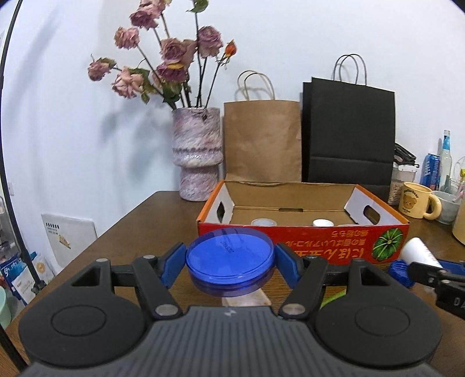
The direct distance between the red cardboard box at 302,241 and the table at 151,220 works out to 0.323 meters.
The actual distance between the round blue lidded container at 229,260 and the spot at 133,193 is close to 0.669 meters.
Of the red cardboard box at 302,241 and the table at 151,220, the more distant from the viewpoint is the table.
